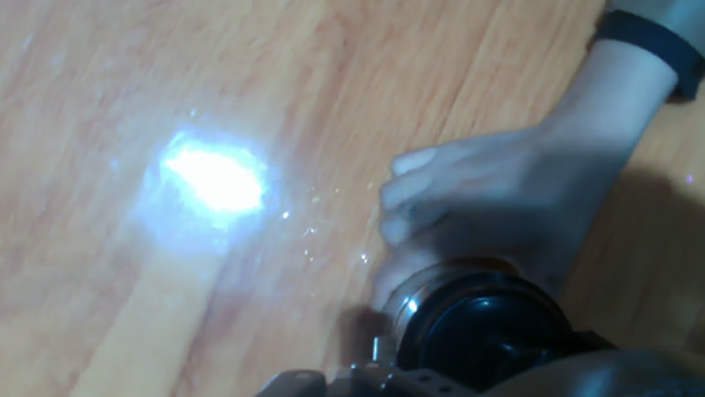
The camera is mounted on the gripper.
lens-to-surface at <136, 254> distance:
12.0 inches.
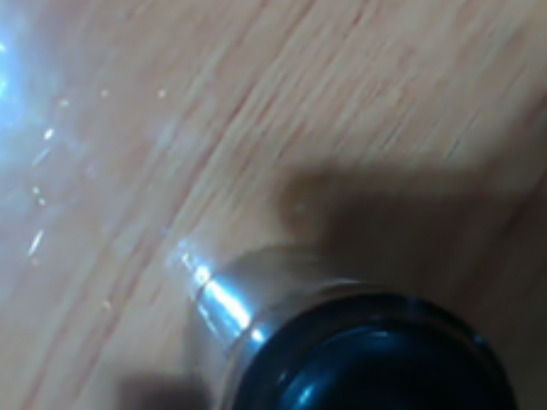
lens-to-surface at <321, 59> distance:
13.5 inches.
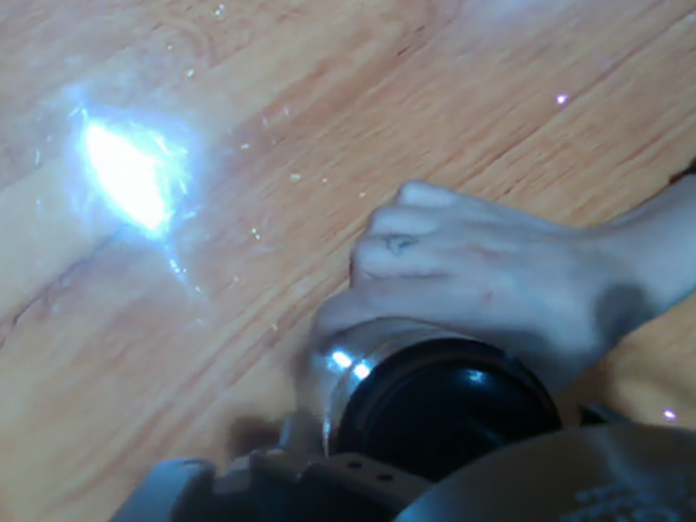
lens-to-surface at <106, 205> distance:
12.0 inches.
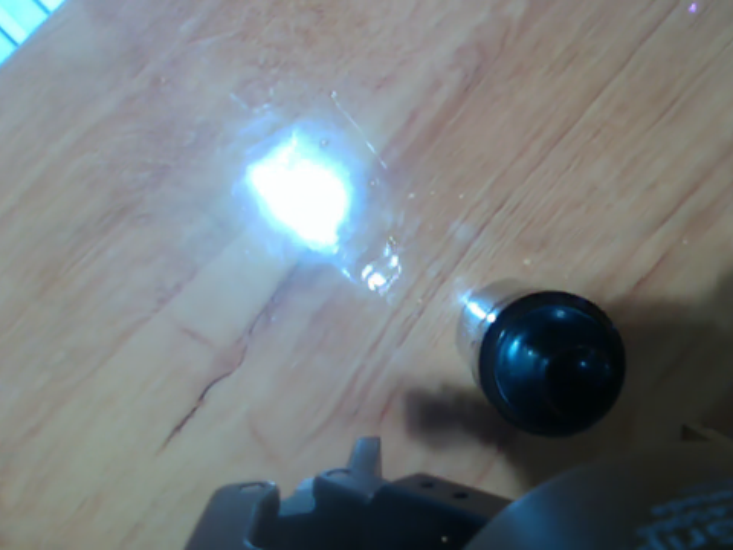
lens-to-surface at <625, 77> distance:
15.8 inches.
